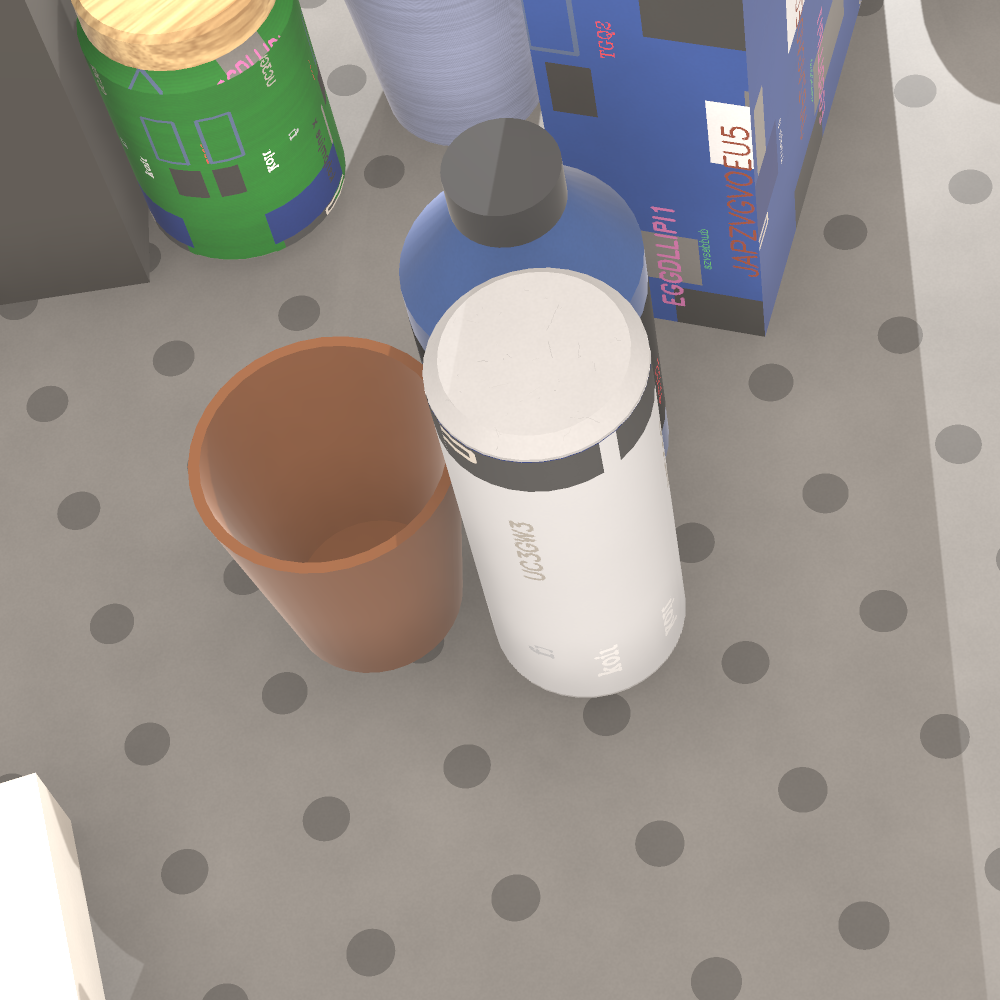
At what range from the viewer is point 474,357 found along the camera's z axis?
56.2 cm

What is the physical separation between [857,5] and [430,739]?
10.85 inches

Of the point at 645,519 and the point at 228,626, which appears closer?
the point at 645,519

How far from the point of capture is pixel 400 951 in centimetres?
63.4

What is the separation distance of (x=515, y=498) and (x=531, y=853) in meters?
0.120

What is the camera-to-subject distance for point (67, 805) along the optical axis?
0.668 meters

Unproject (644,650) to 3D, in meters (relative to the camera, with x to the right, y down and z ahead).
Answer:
(0.038, 0.040, 0.646)

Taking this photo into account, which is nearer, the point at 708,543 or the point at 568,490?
the point at 568,490

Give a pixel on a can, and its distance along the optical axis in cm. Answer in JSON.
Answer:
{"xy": [560, 476], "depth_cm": 55.8}

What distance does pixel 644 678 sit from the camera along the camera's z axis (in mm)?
658

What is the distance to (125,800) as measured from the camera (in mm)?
666

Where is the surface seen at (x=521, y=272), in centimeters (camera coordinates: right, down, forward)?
(0.5, -5.4, 57.4)

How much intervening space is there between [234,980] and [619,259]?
0.696 feet

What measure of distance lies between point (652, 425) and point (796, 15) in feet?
0.498

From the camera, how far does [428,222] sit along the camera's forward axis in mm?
624

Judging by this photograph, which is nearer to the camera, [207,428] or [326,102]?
[207,428]

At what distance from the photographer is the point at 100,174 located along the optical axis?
0.707 meters

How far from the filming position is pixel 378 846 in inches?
25.58
